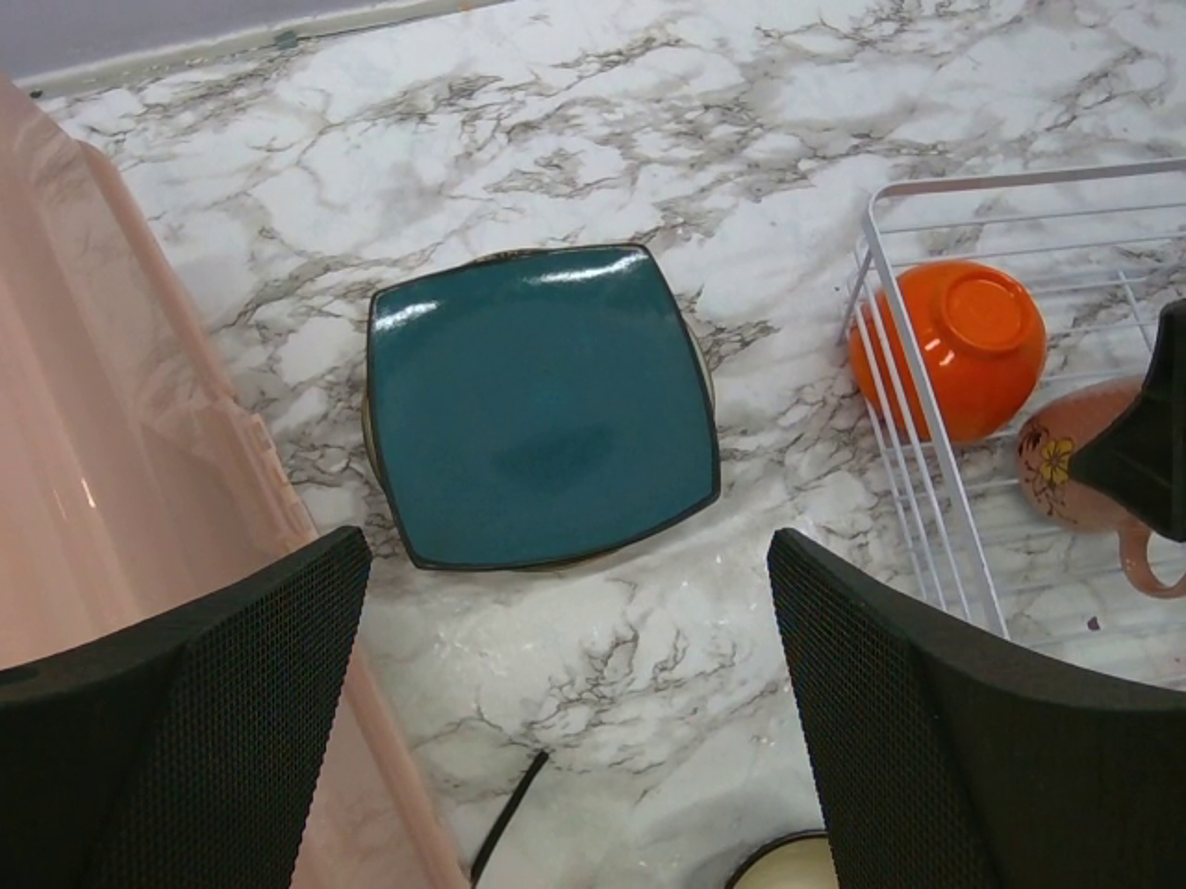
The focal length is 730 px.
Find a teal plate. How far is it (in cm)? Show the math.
Location: (542, 430)
Opposite edges: (371, 442), (701, 373)
Size in pixels = sqrt((701 - 371)**2 + (442 - 373)**2) = 337 px
Real size ~ 18.9 cm
Depth = focal length * real size / size in pixels = 730 * 18.9 / 337 = 40.9 cm
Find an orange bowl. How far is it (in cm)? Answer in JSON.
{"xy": [977, 325], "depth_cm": 38.5}
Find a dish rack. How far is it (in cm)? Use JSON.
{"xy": [1094, 239], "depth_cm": 51.0}
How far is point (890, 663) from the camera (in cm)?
8.9
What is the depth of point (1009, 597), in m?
0.423
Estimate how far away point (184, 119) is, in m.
0.508
